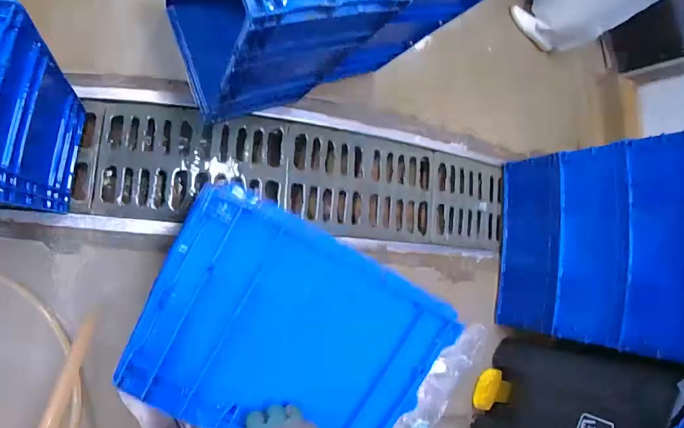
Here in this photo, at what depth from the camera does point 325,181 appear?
1120 millimetres

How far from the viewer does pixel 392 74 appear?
1.203m

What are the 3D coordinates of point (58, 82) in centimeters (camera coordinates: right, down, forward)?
(-50.5, -25.7, 57.4)

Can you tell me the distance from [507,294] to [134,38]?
1400 millimetres

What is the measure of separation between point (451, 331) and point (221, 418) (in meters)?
0.322

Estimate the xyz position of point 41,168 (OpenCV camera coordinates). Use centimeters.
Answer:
(-54.2, -9.5, 58.1)

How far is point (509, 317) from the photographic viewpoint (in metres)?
1.300

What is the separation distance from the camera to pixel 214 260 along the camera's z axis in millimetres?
403

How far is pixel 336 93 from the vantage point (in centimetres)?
112.6

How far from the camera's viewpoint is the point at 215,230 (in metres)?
0.405

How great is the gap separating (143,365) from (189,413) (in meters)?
0.084

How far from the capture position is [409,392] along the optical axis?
19.91 inches

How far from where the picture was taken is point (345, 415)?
0.479m

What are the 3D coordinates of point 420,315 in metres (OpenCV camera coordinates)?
(0.104, 0.127, 0.501)

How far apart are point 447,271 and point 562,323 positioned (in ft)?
1.384

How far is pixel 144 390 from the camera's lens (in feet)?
1.254
